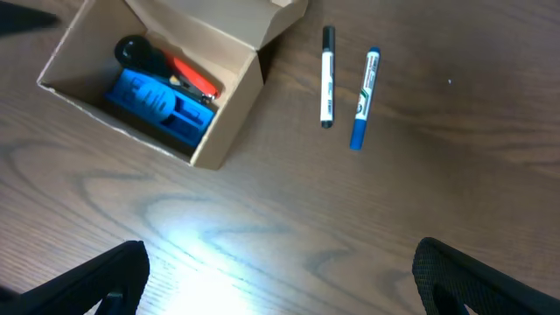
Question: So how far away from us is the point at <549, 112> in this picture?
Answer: 37.1 centimetres.

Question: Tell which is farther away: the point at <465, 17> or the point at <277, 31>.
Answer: The point at <465, 17>.

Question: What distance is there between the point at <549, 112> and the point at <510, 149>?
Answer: 7.2 centimetres.

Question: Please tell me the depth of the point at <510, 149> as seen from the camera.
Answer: 36.7 centimetres.

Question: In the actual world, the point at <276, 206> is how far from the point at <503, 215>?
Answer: 29.1 centimetres.

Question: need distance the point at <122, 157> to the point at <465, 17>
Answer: 50.7 centimetres.

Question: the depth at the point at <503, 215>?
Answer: 35.9 centimetres.

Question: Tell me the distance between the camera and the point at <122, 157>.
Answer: 38.3 centimetres.

